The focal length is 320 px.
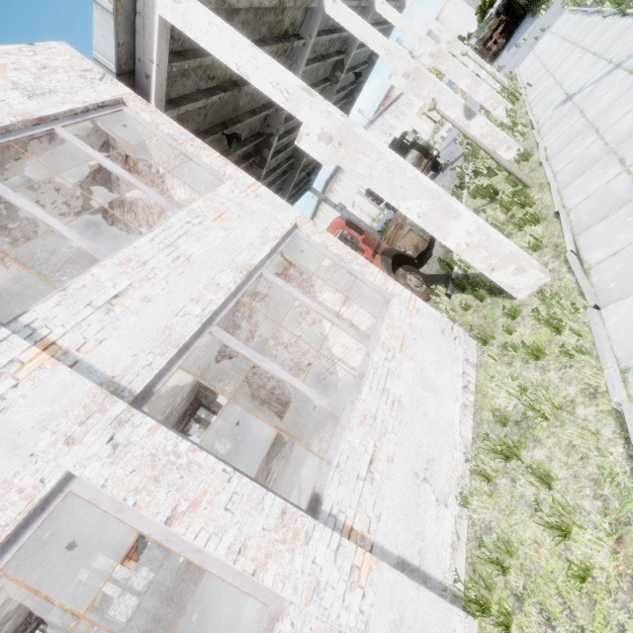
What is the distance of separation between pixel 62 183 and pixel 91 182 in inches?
24.6

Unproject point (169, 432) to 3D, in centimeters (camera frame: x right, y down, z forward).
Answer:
(-133, 106, 288)

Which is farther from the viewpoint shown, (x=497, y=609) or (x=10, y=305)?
(x=10, y=305)

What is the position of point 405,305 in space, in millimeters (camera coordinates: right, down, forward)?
(1595, -205, 5703)

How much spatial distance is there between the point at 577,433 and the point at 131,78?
8506 mm

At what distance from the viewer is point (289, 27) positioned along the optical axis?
9469mm

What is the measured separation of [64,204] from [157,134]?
7.71 ft

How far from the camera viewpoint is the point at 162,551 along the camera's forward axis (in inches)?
950

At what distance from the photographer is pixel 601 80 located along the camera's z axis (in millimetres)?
8250

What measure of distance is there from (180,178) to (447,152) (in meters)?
24.5

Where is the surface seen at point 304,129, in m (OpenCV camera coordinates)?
(-0.20, -3.10, 5.23)

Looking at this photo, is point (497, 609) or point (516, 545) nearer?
point (497, 609)

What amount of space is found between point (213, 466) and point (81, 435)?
1.10m

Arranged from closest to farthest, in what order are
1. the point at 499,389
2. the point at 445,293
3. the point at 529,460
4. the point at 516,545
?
the point at 516,545
the point at 529,460
the point at 499,389
the point at 445,293

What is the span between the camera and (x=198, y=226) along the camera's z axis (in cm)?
454

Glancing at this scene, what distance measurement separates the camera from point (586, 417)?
3.48 m

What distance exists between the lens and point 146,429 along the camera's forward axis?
9.22 ft

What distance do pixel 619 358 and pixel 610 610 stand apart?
234 centimetres

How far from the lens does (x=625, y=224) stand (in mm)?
4648

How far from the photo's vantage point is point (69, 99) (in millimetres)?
4707

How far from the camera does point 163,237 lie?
4.18 m

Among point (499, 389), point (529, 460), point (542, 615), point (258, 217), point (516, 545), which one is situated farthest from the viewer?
point (258, 217)
